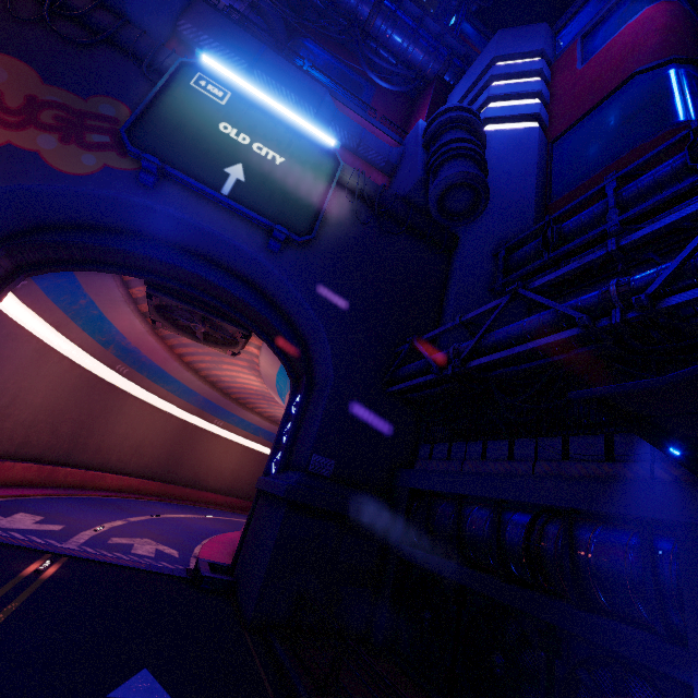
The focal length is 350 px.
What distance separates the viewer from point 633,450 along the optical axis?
7.21 metres

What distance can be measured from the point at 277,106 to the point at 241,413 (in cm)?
3421

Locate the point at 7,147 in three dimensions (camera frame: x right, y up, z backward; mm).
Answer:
(-11129, 6549, -11359)

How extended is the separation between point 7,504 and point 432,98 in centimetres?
4220

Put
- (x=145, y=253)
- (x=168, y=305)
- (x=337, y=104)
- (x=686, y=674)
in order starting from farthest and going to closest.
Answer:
(x=337, y=104) > (x=168, y=305) > (x=145, y=253) > (x=686, y=674)

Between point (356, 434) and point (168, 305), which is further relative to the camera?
point (168, 305)

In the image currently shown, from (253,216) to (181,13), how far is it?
13111 millimetres

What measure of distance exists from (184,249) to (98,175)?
3863 mm

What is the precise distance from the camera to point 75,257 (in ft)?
49.8

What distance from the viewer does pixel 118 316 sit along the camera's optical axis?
70.7 feet

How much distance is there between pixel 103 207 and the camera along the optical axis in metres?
13.1

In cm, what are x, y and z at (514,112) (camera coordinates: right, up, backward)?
(1073, 1533, -2266)

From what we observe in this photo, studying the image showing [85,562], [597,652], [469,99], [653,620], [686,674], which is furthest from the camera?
[469,99]

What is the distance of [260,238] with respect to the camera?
47.5ft

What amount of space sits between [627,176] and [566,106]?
39.3 ft

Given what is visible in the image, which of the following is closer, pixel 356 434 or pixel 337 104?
pixel 356 434

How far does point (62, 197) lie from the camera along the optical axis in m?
12.2

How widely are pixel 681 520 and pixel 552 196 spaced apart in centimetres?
1834

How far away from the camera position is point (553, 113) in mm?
22094

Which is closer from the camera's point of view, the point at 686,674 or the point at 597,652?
the point at 686,674

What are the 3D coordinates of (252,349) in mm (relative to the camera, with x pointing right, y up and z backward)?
(-6620, -37, -23938)

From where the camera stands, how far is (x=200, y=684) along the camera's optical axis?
708 cm

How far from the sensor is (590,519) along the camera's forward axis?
27.3 feet
